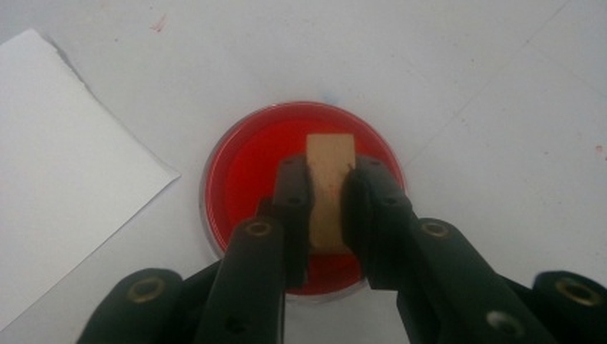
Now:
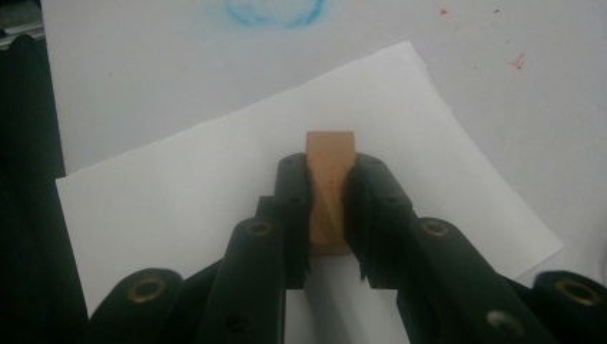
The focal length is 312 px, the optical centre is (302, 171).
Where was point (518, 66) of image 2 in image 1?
[159, 29]
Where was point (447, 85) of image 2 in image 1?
[86, 63]
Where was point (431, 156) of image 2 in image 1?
[63, 134]
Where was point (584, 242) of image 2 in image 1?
[198, 167]
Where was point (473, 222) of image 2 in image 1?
[98, 180]
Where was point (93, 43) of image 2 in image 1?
out of view
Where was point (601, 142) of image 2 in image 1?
[224, 79]
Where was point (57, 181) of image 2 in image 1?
out of view
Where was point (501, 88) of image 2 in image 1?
[140, 53]
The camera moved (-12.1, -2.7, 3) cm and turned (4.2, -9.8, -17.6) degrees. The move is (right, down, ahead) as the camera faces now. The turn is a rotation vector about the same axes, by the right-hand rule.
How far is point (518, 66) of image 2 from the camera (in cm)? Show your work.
Same point in image 1: (159, 29)
Lens distortion: small
With the camera's turn undone = (159, 29) rotated by (-4.2, 9.8, 17.6) degrees = (263, 36)
Disparity in x = 263 - 518 = -255 px
Pixels from centre = 263 - 302 = -39 px
Depth = (focal length * move right - pixels from centre * move ahead) / disparity = (312 * (-12.1) - (-39) * 3) / (-255) = (-3775.2 - (-117)) / (-255) = -3658.2 / (-255) = 14.3 cm
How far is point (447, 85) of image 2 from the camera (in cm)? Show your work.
Same point in image 1: (86, 63)
Lens distortion: small
With the camera's turn undone = (86, 63) rotated by (-4.2, 9.8, 17.6) degrees = (194, 50)
Disparity in x = 194 - 447 = -253 px
Pixels from centre = 194 - 302 = -108 px
Depth = (focal length * move right - pixels from centre * move ahead) / disparity = (312 * (-12.1) - (-108) * 3) / (-253) = (-3775.2 - (-324)) / (-253) = -3451.2 / (-253) = 13.6 cm
